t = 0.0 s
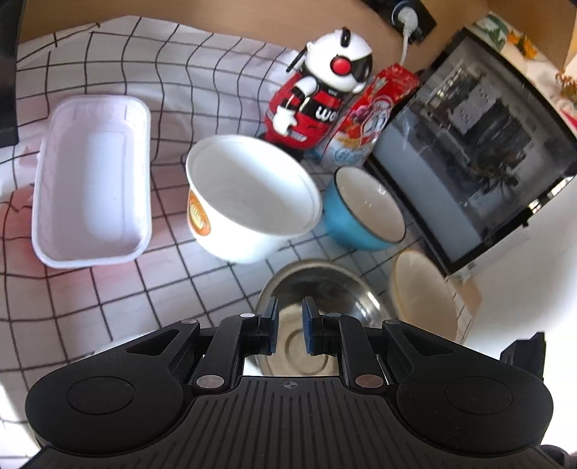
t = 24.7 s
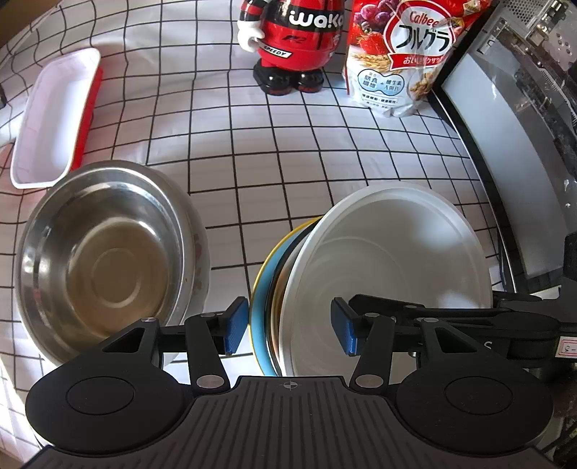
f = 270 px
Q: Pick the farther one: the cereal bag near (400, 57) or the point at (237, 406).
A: cereal bag near (400, 57)
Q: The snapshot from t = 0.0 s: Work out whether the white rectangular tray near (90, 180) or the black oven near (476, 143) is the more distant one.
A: black oven
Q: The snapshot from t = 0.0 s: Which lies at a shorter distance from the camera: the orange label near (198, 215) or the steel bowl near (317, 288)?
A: orange label
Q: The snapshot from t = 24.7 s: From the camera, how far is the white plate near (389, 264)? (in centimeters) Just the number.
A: 17
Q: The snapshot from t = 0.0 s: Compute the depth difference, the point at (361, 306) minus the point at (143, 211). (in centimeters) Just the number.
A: 6
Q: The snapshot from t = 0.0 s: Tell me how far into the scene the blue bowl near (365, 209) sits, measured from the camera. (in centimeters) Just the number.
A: 42
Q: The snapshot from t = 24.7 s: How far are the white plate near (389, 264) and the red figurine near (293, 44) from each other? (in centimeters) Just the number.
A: 24
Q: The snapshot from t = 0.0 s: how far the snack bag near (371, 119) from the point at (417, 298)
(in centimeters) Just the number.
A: 30
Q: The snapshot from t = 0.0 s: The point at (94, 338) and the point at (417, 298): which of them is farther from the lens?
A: point at (417, 298)
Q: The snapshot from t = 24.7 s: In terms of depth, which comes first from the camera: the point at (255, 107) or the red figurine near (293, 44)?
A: red figurine near (293, 44)
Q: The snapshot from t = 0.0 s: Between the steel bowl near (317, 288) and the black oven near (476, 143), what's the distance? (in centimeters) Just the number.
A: 44
